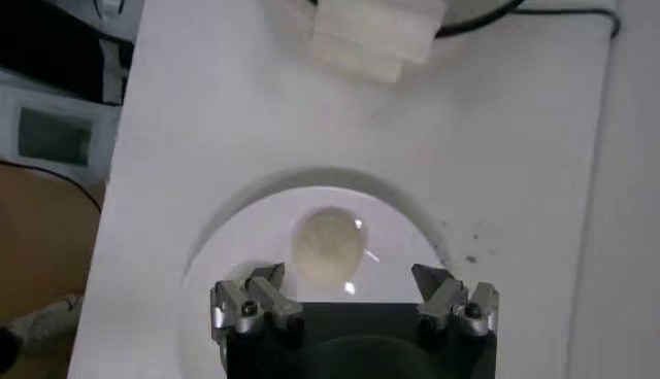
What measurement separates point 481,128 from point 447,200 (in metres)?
0.101

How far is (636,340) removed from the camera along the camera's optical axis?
1.299ft

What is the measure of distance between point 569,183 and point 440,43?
0.805ft

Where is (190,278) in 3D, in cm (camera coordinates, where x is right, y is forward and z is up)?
(-15.7, 36.9, -9.6)

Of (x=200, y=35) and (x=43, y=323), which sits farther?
(x=43, y=323)

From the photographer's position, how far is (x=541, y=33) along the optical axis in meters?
0.434

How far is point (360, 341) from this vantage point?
0.135m

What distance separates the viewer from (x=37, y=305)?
99.1cm

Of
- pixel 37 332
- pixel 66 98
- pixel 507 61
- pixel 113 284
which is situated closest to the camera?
pixel 113 284

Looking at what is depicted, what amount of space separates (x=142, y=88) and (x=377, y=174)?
0.958 ft

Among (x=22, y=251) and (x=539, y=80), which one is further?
(x=22, y=251)

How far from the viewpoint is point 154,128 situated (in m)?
0.385

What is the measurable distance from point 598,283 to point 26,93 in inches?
48.04

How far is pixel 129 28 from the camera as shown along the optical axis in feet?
2.854

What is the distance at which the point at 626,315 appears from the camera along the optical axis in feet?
1.312

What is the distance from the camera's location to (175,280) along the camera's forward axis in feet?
1.252

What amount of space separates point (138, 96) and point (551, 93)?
50.8 centimetres

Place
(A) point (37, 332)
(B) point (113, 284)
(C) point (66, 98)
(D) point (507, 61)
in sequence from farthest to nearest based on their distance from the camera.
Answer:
1. (A) point (37, 332)
2. (C) point (66, 98)
3. (D) point (507, 61)
4. (B) point (113, 284)

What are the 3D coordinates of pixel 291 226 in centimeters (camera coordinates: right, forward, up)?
(-4.9, 38.9, -4.0)

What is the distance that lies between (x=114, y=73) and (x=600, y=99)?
0.994 m

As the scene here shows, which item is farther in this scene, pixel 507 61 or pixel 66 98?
pixel 66 98

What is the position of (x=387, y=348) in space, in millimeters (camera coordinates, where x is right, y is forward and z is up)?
(21, 129, -61)

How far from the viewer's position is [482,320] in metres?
0.144
